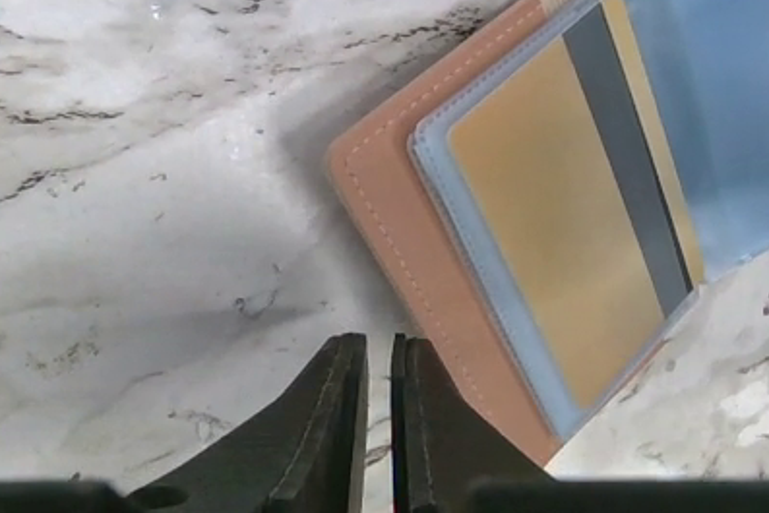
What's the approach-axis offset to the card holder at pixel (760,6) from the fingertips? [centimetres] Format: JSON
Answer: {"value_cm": 7.7}
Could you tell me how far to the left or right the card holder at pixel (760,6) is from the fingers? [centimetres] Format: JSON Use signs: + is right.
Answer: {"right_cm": 8.7}
